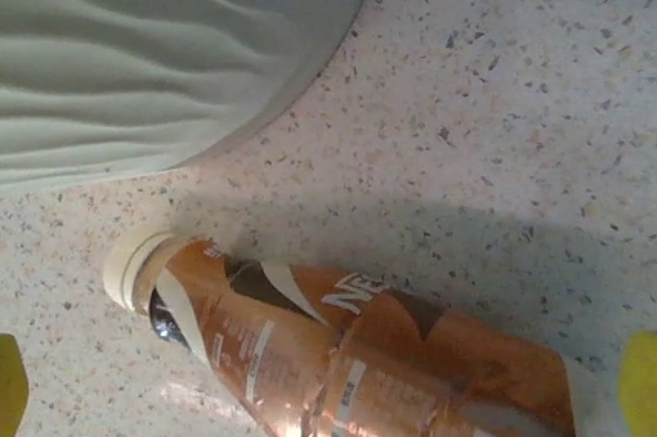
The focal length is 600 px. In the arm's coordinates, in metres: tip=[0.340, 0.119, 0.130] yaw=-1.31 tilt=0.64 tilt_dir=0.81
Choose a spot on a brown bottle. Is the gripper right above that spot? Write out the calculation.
Brown bottle: pixel (355, 379)
Spot straight below the gripper: (446, 264)
Gap right in the image ~ -0.015 m
Gap up in the image ~ -0.023 m
Image right, in the arm's axes = (cos(yaw), sin(yaw)) = (cos(-1.31), sin(-1.31)) = (0.258, -0.966)
Image up, in the arm's axes = (-sin(yaw), cos(yaw)) = (0.966, 0.258)
Move = gap right * image right + gap up * image up = -0.015 * (0.258, -0.966) + (-0.023) * (0.966, 0.258) = (-0.026, 0.009) m
New position = tip + move = (0.340, 0.119) + (-0.026, 0.009) = (0.314, 0.128) m
Distance to move = sqrt((-0.026)**2 + 0.009**2) = 0.028 m
Lined up (within 0.02 m)? 0.028 >= 0.02, so no
